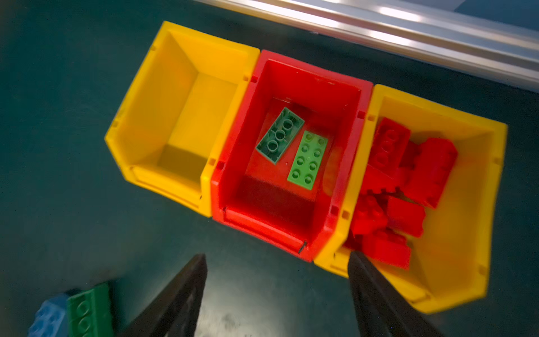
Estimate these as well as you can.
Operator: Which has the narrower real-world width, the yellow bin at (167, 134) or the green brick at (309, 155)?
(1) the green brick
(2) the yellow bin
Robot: 1
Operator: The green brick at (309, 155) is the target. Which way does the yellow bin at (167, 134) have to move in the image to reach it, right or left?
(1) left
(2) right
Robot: 2
